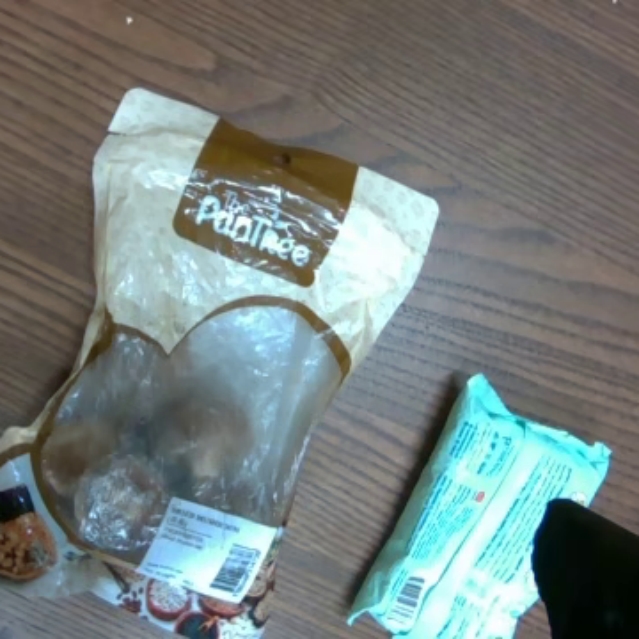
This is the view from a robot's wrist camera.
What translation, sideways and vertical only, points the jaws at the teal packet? Right: 8.9 centimeters; down: 15.4 centimeters
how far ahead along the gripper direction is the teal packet ~11.1 centimeters
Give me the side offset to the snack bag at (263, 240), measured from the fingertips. Right: 0.4 centimeters
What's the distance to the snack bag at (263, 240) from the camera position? ~25.3 centimeters
